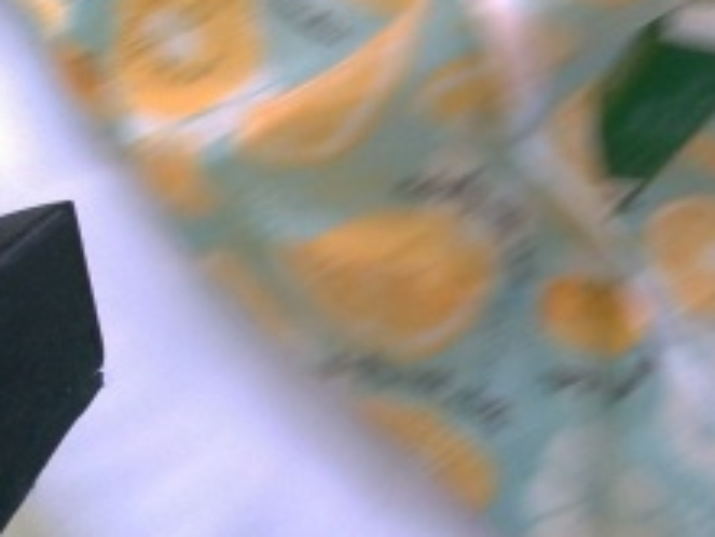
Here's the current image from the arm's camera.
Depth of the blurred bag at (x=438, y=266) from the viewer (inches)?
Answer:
Roughly 6.0 inches
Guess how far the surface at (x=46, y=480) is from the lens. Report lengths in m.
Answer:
Roughly 0.187 metres
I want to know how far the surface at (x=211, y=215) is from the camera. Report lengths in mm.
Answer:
Roughly 168 millimetres
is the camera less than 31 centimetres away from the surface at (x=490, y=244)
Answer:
Yes
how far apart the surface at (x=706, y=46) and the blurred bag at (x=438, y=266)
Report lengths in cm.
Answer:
Roughly 8.3 centimetres
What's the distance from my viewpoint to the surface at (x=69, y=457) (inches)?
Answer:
Roughly 7.5 inches
